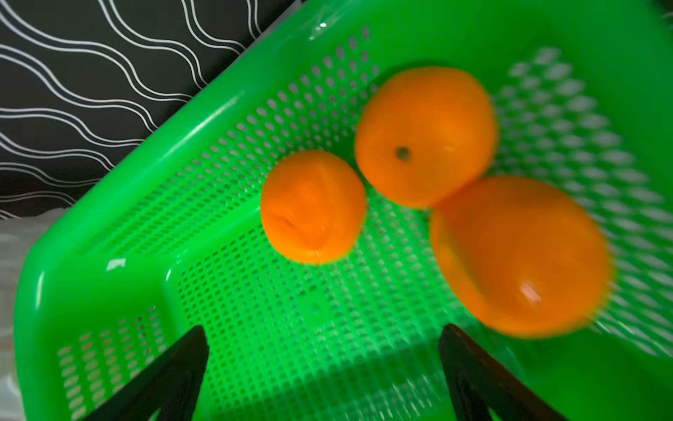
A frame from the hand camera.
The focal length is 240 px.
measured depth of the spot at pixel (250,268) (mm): 215
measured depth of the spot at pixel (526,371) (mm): 152
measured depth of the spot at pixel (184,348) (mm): 78
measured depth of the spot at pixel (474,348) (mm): 82
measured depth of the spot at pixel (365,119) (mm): 143
